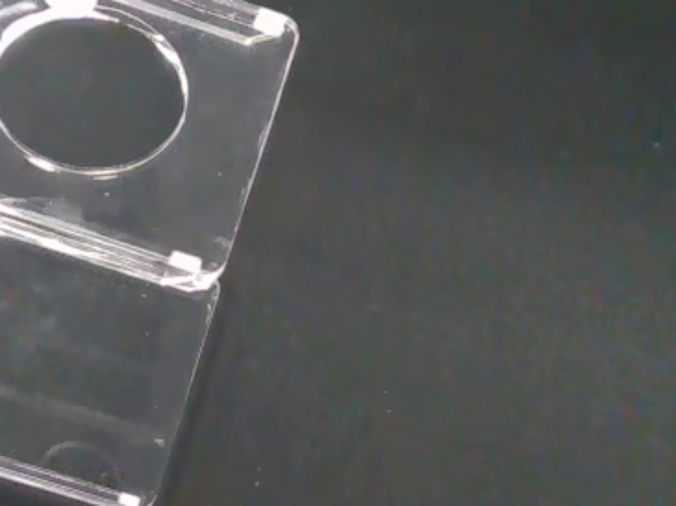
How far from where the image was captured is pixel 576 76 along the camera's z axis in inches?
20.81

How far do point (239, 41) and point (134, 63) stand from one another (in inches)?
1.06

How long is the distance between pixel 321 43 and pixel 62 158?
265 millimetres

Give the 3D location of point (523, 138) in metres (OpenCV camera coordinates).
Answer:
(0.081, -0.051, 0.507)

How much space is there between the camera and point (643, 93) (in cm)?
53.2

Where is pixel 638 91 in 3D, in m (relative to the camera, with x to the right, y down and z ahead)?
(0.136, -0.073, 0.531)

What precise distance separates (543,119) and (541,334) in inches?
4.11

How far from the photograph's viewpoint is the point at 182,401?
0.420 metres

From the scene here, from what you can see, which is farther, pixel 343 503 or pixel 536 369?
pixel 536 369

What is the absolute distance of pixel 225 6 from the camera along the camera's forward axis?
28.5 cm

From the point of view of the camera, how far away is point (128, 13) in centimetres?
27.8

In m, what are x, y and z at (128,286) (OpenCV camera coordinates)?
(-0.081, 0.013, 0.436)

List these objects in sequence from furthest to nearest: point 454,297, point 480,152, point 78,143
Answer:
point 480,152, point 454,297, point 78,143

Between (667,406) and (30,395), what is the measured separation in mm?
249

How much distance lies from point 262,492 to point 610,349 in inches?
6.14

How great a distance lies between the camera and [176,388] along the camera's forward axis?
1.385 feet

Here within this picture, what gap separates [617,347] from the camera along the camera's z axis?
0.470 meters

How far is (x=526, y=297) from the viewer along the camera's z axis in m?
0.472

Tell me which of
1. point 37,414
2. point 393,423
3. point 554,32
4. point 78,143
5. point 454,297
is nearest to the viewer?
point 78,143

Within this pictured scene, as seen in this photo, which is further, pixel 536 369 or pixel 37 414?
pixel 536 369

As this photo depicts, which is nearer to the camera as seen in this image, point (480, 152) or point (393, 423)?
point (393, 423)

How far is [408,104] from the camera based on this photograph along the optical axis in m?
0.503
